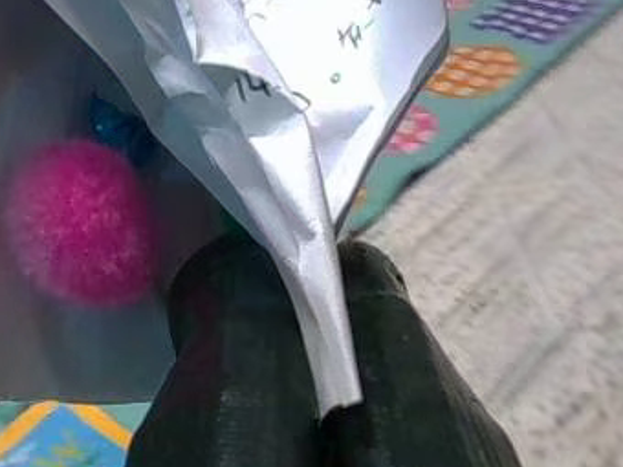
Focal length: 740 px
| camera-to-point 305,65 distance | 105 millimetres. |
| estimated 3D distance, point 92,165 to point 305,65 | 33 millimetres. |
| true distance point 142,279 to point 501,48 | 891 millimetres. |
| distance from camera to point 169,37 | 76 millimetres. |
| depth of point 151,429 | 60 millimetres. |
